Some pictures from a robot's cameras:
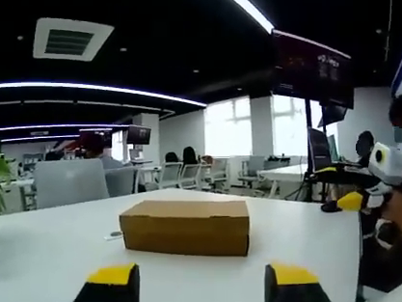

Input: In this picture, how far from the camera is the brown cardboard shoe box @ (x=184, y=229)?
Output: 41.0cm
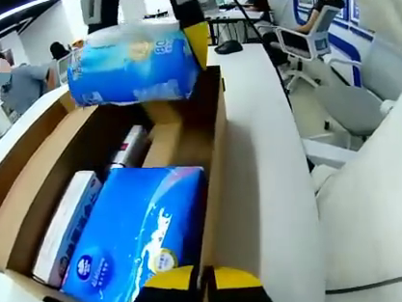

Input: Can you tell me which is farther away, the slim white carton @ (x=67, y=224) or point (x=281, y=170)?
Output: point (x=281, y=170)
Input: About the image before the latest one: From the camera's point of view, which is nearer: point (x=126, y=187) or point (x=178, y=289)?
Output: point (x=178, y=289)
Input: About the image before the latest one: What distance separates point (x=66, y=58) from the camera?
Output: 221.2cm
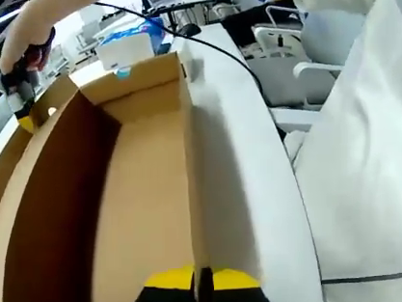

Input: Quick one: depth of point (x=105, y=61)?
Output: 30.3cm
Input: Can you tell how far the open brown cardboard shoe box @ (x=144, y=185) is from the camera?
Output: 22.0cm
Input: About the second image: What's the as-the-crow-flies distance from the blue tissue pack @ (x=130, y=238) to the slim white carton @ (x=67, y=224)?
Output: 6.5cm
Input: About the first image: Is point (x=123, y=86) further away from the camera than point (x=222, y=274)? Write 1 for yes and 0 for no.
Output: 1
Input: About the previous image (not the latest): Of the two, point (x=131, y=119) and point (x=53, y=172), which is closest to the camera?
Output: point (x=53, y=172)
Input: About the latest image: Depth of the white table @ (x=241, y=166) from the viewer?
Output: 21.5cm
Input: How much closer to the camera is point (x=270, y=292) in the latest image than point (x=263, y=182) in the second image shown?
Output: 9.8cm
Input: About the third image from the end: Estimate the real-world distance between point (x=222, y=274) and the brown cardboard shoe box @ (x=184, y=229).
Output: 12.9cm
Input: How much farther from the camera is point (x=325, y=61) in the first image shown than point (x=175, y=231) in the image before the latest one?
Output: 79.3cm
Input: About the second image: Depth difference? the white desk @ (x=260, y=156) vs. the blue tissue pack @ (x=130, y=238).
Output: 12.3cm
